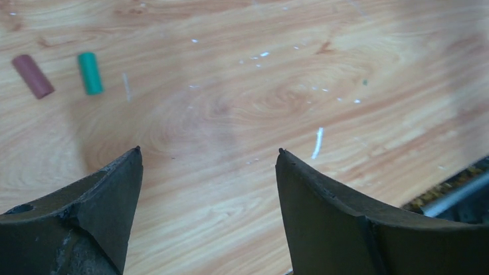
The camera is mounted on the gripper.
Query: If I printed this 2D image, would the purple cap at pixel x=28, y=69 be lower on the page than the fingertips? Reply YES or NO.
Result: NO.
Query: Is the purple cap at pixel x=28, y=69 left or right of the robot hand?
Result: left
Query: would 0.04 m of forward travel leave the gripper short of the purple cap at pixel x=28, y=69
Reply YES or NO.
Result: YES.
